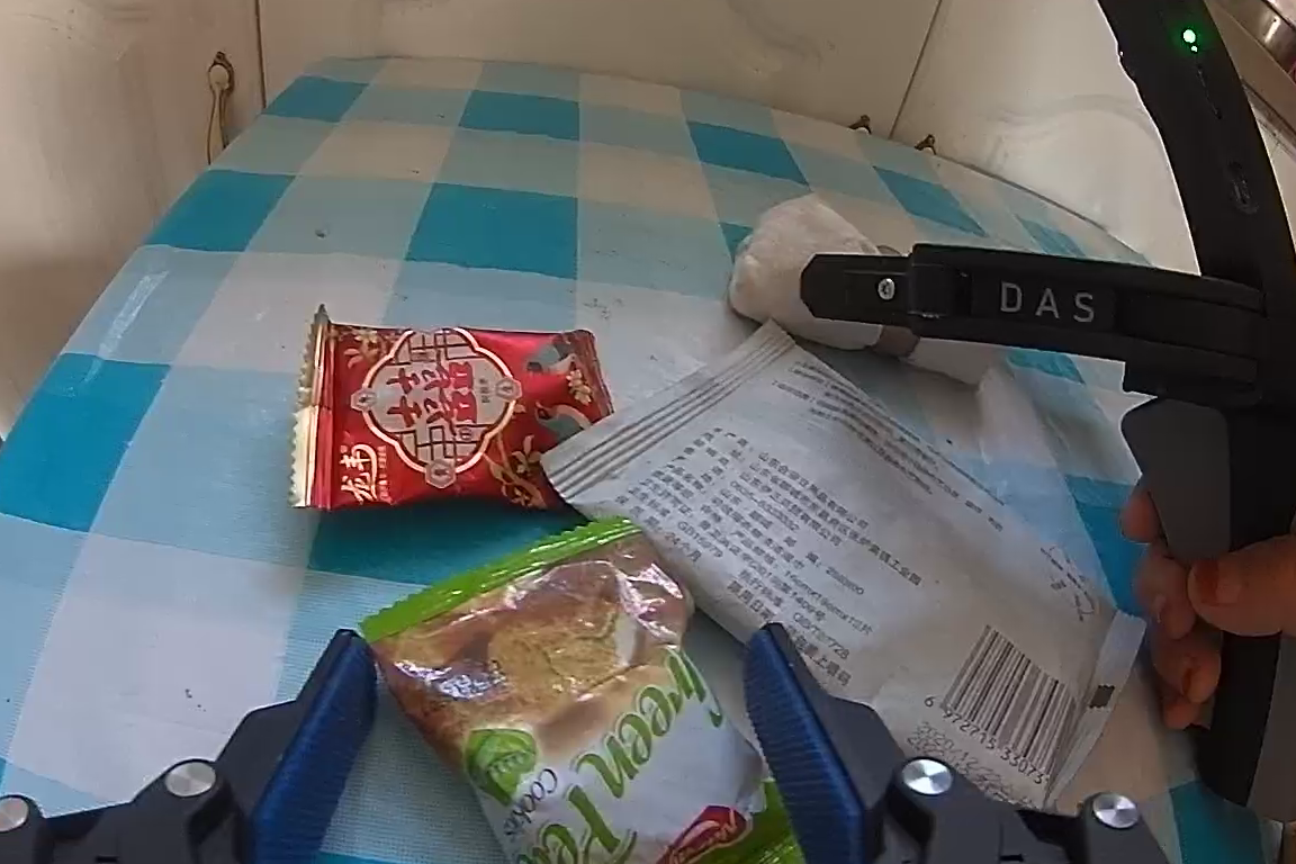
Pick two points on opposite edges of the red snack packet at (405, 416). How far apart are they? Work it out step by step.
Physical size ≈ 6.3 cm
Opposite edges: (298, 408), (576, 429)
Size in pixels = √((576 - 298)² + (429 - 408)²) = 279 px
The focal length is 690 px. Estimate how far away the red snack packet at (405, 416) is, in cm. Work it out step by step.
Depth = focal length · physical size / size in pixels = 690 · 6.3 / 279 = 15.6 cm
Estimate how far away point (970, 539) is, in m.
0.144
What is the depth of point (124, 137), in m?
0.363
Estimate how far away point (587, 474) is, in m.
0.151
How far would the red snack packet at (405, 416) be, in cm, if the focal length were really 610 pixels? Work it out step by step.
Depth = focal length · physical size / size in pixels = 610 · 6.3 / 279 = 13.8 cm
